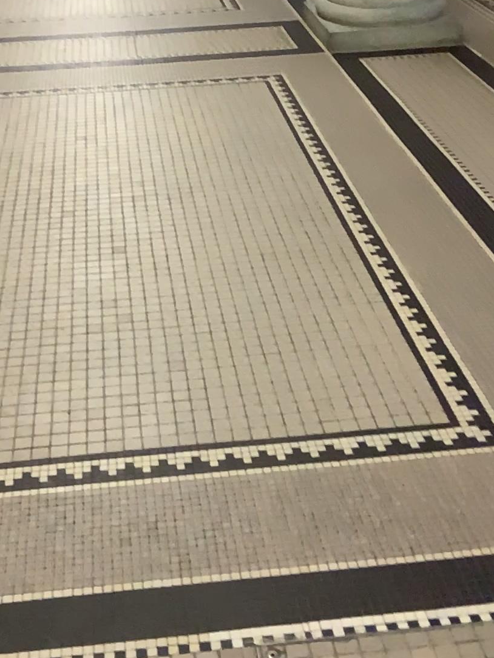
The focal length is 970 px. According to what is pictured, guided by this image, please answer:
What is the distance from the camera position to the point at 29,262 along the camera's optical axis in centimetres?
312

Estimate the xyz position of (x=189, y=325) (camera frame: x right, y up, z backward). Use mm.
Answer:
(-168, 9, -2789)

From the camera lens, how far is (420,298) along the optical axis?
2898 mm

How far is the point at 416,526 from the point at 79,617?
72 centimetres

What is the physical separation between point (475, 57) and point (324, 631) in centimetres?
374

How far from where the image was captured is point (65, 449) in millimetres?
2328

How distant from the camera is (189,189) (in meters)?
3.57

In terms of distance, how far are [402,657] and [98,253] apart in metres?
1.75

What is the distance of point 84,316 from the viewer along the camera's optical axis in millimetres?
2831

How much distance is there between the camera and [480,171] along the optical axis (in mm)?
3670

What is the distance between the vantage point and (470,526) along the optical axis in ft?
6.93

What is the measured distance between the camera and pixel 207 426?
94.7 inches

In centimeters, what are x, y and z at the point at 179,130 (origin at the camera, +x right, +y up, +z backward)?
(-29, 85, -407)

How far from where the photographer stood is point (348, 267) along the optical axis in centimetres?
307

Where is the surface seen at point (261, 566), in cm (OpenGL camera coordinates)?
(3, -48, -202)

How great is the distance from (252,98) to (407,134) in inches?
31.4
